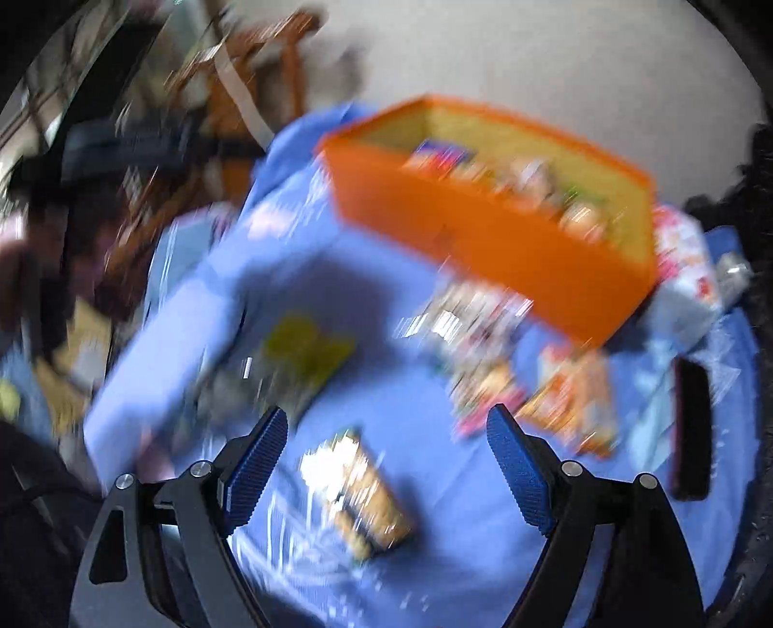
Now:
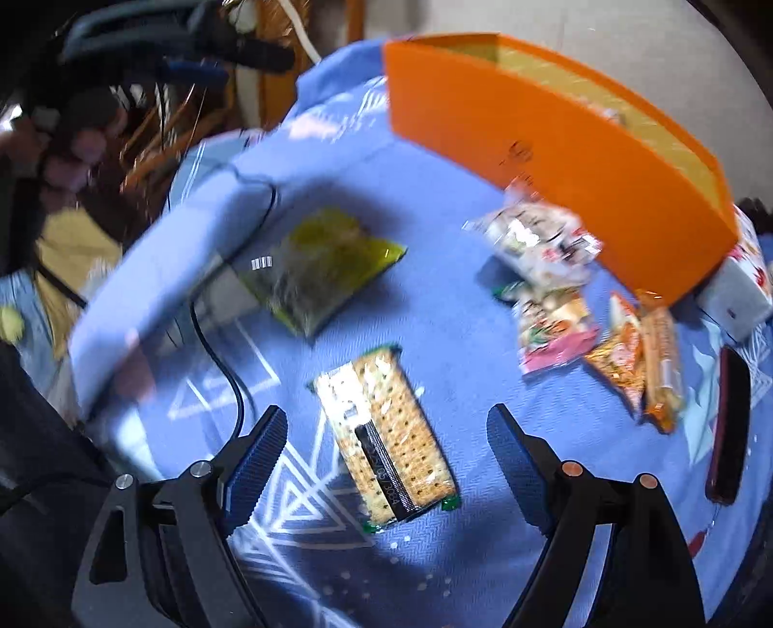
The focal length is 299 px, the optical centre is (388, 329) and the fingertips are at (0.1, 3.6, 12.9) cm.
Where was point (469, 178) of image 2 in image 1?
[407, 264]
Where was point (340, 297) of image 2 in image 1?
[311, 393]
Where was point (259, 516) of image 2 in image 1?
[273, 561]
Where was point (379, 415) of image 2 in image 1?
[351, 478]
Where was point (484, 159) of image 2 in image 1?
[420, 237]
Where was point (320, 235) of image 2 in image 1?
[288, 339]
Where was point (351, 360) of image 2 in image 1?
[326, 440]
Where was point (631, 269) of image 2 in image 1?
[563, 317]
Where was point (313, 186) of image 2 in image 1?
[277, 286]
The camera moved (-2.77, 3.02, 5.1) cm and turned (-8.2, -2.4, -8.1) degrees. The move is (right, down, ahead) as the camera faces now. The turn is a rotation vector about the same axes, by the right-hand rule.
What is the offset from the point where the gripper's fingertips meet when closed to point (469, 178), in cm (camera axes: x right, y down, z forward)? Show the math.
Match in image 1: (407, 264)
Lens distortion: too large to triangulate
Depth by eye ≈ 24.8 cm
Right of the camera ≈ 7.7 cm
Down from the camera ≈ -14.2 cm
Offset = (right, down, depth) − fingertips = (7.7, -14.2, 24.8) − (0.1, 3.6, 12.9) = (7.6, -17.8, 11.9) cm
Between the fingers? no
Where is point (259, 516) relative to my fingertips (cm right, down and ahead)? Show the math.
Match in image 1: (273, 561)
Lens distortion: too large to triangulate
Depth by eye ≈ 13.9 cm
Right of the camera ≈ -7.6 cm
Down from the camera ≈ 11.1 cm
Offset = (right, down, depth) − fingertips = (-7.6, 11.1, 13.9) − (0.1, 3.6, 12.9) = (-7.7, 7.5, 1.0) cm
Between the fingers? no
